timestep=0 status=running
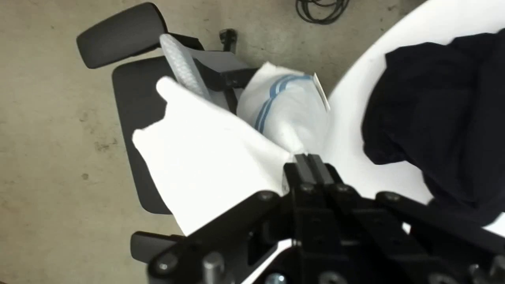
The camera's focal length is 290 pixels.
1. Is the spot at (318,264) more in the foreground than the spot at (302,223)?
Yes.
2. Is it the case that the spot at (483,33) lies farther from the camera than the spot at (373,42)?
No.
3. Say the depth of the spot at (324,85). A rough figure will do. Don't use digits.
One thousand one hundred ninety-one millimetres.
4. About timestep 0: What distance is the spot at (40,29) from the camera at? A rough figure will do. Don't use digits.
One thousand three hundred seventeen millimetres.
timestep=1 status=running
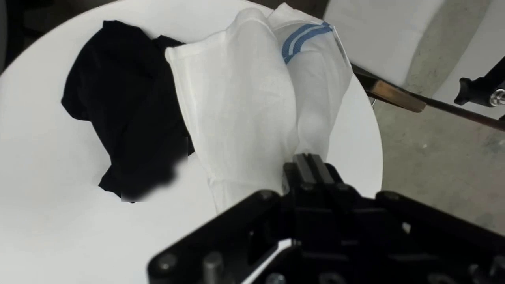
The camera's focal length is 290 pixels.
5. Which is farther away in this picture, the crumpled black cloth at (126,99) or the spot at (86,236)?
The spot at (86,236).
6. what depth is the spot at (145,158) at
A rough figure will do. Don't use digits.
Five hundred millimetres.
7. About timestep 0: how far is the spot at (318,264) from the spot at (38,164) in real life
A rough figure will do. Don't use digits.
One thousand seven hundred eighty-eight millimetres.
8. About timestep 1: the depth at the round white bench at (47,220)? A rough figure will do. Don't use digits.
Five hundred eighty-one millimetres.
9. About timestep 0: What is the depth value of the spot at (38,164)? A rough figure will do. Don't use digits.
One thousand four hundred seventy-nine millimetres.
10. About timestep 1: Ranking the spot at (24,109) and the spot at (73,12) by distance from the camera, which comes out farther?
The spot at (73,12).
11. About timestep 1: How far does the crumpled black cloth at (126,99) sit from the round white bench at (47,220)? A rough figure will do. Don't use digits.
Three hundred twenty-four millimetres.
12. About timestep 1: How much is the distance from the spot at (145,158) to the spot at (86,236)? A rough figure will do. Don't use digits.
Two hundred fifty-nine millimetres.
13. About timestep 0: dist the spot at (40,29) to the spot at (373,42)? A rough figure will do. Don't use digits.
One thousand four hundred forty-nine millimetres.
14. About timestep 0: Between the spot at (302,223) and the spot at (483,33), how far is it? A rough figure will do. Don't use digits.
Four hundred ninety-two millimetres.
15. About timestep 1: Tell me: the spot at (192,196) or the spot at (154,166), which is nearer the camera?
The spot at (154,166).
